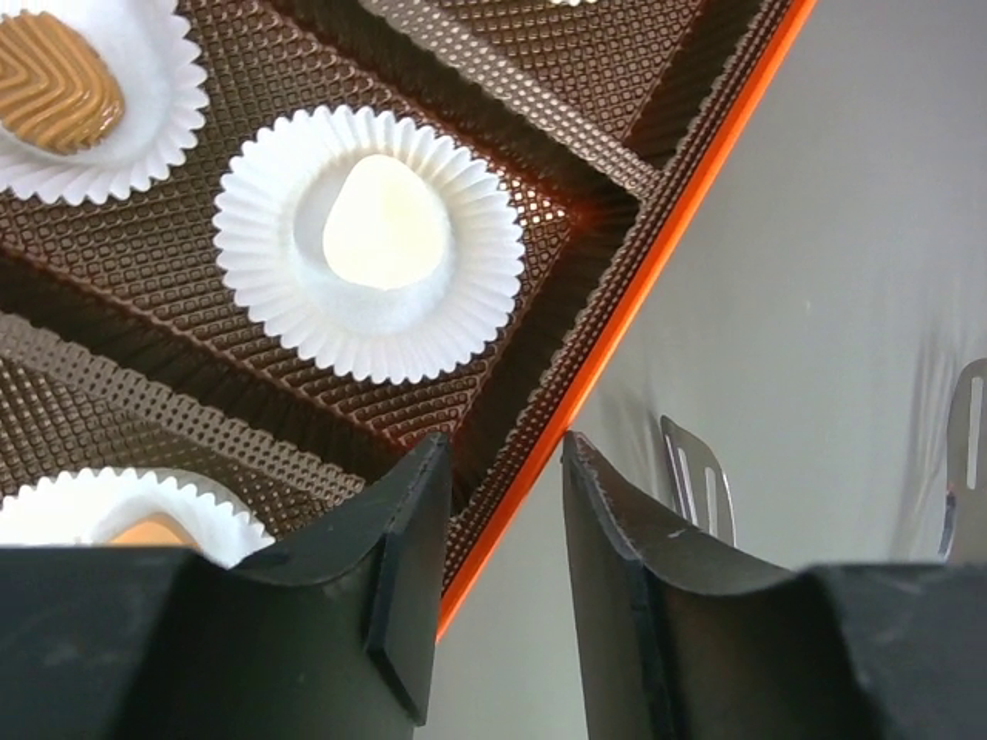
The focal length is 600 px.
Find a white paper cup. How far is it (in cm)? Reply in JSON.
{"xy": [409, 332], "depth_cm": 16.6}
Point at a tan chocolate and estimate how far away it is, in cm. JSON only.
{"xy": [59, 93], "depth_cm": 13.6}
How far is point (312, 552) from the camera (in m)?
0.078
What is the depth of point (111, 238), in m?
0.152
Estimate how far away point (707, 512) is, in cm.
22.5
